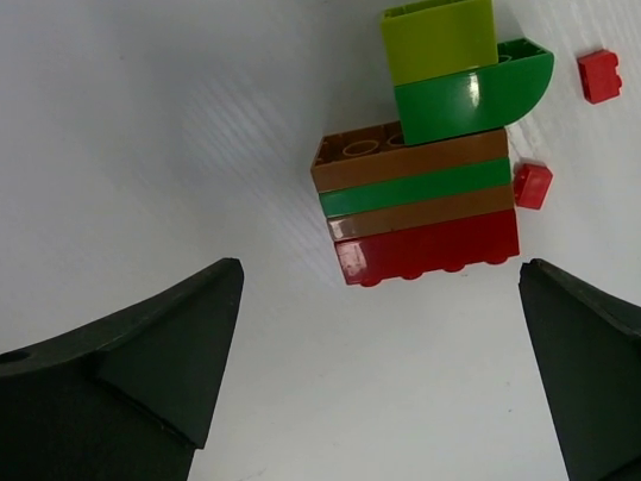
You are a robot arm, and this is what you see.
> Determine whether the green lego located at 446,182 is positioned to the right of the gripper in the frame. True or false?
True.
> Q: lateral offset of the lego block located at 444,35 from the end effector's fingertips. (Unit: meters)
Right: 0.019 m.
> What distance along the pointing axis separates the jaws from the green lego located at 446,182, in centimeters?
2.2 cm.
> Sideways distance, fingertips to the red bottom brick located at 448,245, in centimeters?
Right: 2.4 cm.
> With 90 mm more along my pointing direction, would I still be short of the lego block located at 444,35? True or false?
False.
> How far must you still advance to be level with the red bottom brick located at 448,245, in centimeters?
1.3 cm.
